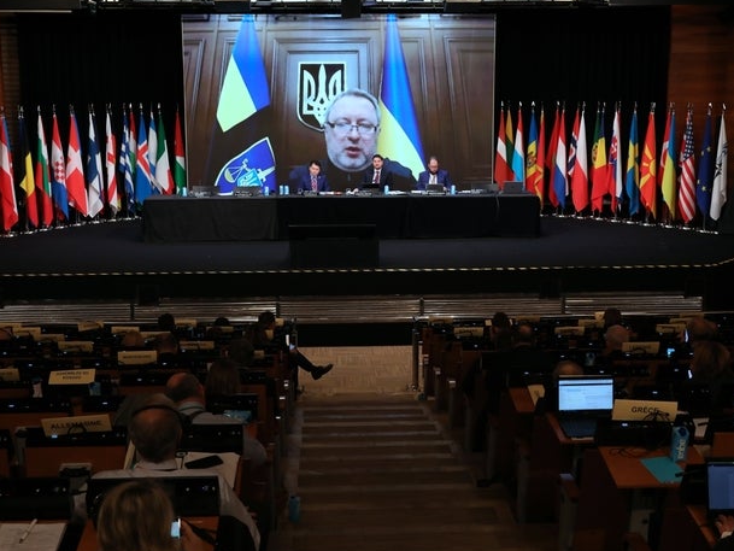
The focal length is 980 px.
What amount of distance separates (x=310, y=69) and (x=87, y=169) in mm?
4789

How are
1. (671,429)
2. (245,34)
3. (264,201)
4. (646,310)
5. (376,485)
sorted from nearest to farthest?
(671,429), (376,485), (646,310), (264,201), (245,34)

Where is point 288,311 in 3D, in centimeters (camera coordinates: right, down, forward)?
(-104, 48, 1298)

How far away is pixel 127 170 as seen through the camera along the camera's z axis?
19.0m

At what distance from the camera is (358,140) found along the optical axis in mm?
19371

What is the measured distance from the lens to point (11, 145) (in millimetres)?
18524

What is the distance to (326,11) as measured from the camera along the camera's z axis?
1902cm

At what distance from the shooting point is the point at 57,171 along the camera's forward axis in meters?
18.4

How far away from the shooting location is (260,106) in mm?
19236

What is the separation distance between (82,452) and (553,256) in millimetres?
10745

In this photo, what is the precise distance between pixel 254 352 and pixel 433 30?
12559mm

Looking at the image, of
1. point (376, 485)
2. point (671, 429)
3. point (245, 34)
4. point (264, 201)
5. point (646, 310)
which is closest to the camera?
point (671, 429)

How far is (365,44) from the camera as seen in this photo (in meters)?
19.2

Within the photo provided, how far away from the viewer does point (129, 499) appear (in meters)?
2.82

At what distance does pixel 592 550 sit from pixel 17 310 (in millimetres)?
9843

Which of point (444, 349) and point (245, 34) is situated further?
point (245, 34)

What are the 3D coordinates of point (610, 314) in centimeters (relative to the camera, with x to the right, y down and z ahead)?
(223, 35, 903)

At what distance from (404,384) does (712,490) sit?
6.89m

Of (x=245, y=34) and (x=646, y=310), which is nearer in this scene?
(x=646, y=310)

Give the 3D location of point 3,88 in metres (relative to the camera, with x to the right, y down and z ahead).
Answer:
(-6.80, -3.49, 18.06)

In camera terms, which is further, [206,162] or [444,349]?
[206,162]

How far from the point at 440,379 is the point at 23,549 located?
590 centimetres

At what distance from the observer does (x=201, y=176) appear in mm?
19403
